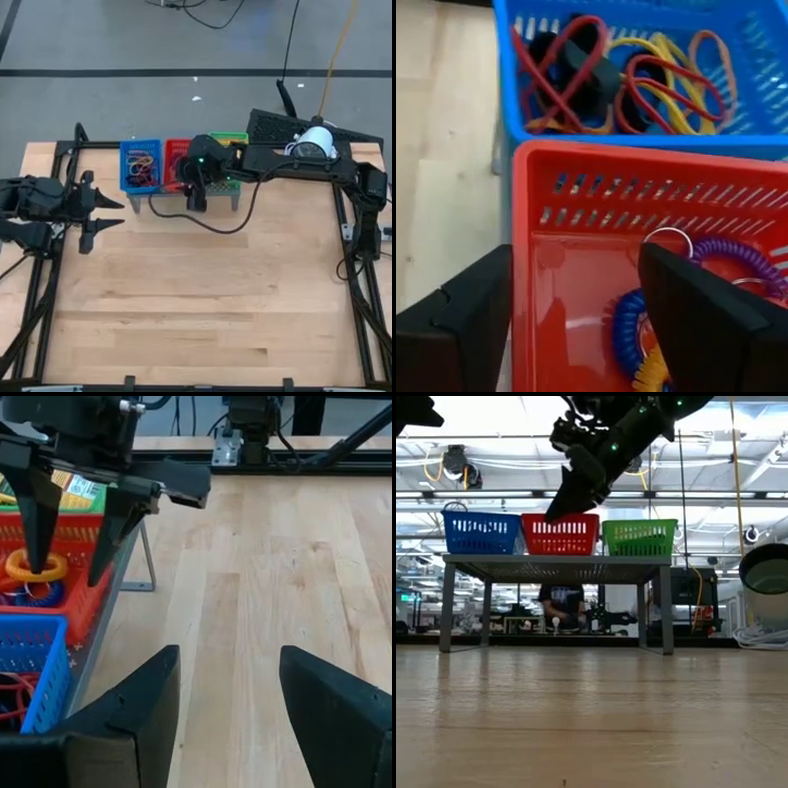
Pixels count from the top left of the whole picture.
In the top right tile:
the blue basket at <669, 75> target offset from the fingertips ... 5.9 centimetres right, 5.1 centimetres up, 10.6 centimetres forward
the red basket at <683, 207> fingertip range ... 6.8 centimetres
